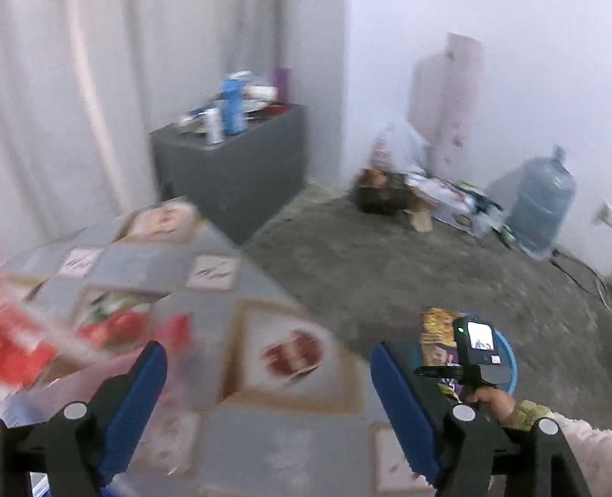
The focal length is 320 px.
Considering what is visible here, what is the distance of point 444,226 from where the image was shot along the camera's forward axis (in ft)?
4.280

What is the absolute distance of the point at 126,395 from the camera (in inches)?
2.82

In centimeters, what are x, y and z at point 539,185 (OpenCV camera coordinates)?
(98.4, -27.5, 108.4)

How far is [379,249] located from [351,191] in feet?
1.396

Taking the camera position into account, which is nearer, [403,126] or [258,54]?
[258,54]

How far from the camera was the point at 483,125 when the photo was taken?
128.2 centimetres

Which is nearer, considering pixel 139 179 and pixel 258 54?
pixel 139 179

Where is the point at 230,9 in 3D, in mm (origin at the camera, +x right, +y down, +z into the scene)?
(-268, -983, 1037)

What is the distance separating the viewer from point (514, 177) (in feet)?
4.272

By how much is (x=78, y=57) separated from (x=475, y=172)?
170.2 cm

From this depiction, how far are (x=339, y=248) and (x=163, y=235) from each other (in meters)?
0.790

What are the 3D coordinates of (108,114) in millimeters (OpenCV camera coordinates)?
(-620, -449, 845)

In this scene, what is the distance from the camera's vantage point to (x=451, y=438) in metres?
0.066

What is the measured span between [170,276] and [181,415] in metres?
0.183

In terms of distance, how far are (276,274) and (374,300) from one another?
0.320 meters

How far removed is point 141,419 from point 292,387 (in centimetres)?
21.6

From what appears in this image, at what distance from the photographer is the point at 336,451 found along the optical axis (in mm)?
230

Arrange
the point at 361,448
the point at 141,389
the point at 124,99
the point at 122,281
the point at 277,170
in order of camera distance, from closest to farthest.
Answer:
the point at 141,389, the point at 361,448, the point at 122,281, the point at 124,99, the point at 277,170

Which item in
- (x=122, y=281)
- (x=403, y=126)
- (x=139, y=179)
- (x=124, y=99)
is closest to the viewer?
(x=122, y=281)

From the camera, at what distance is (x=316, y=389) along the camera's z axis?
276 mm

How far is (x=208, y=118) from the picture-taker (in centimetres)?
85.4

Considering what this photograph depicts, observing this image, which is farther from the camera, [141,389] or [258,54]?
[258,54]

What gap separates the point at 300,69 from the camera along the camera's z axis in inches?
48.52
